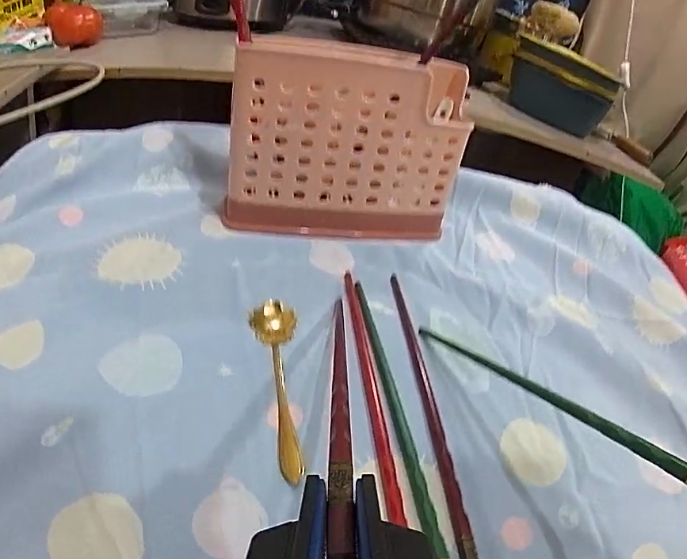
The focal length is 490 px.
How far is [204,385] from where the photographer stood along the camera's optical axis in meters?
0.252

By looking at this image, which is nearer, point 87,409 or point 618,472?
point 87,409

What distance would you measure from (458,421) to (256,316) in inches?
5.33

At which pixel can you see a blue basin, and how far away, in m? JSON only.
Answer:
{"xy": [566, 78], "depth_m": 0.740}

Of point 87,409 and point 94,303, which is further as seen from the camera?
point 94,303

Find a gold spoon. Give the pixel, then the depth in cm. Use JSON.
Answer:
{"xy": [280, 395], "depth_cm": 25.8}

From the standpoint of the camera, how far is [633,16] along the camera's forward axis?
3.097ft

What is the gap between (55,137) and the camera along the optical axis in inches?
17.10

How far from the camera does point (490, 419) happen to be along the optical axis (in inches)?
10.80

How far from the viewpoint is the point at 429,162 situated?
0.376 m

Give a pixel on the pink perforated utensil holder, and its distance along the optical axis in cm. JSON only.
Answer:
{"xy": [344, 153], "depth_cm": 35.5}

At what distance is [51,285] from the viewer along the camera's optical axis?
11.20 inches

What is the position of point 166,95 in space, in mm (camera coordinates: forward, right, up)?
(688, -269, 294)

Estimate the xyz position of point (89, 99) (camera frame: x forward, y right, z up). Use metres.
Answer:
(0.693, -0.412, 0.314)

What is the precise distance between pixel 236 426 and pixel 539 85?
80.6 cm

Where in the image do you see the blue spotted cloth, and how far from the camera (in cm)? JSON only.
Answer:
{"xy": [23, 339], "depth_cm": 24.4}

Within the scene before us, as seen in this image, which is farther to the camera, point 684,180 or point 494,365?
point 684,180

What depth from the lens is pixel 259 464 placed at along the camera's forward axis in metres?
0.222

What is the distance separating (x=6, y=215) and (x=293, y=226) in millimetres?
240

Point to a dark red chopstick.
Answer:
(340,419)

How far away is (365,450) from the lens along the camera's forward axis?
240 millimetres

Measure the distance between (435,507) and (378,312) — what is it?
14.2 cm
